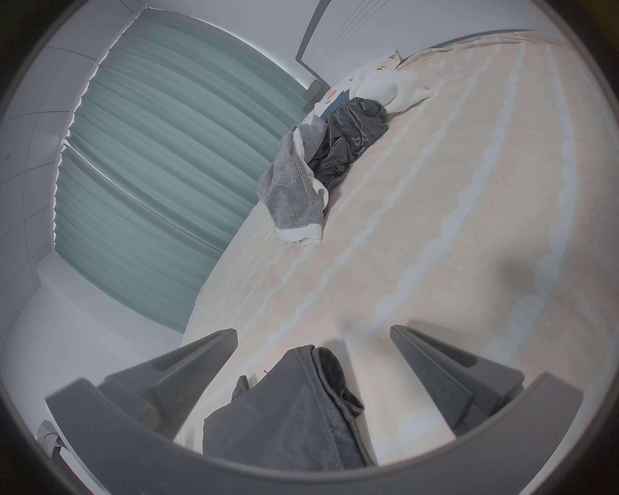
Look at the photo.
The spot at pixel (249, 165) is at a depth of 131 centimetres.
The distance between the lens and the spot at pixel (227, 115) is 105 centimetres.
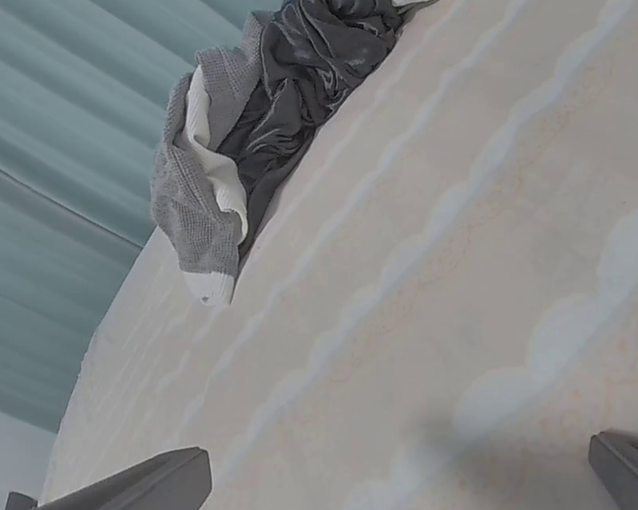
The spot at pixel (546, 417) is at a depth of 9 centimetres.
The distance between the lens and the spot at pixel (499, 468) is 9 centimetres.
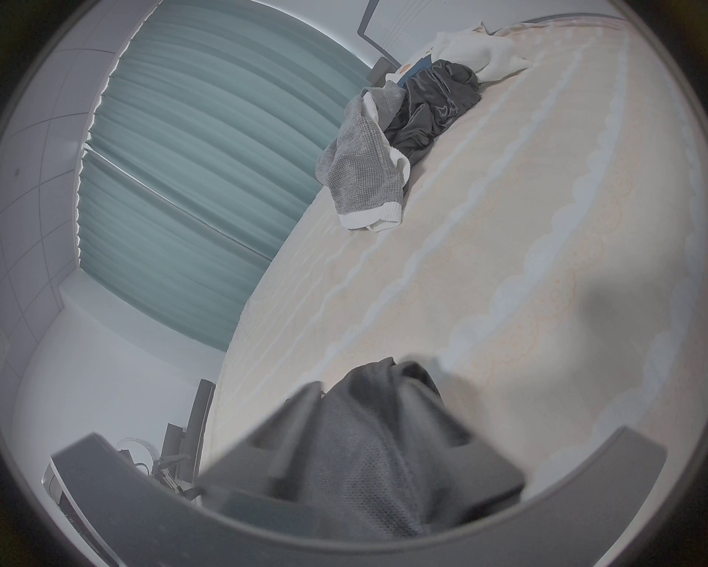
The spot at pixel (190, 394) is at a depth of 155 centimetres.
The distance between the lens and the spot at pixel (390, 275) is 17 centimetres.
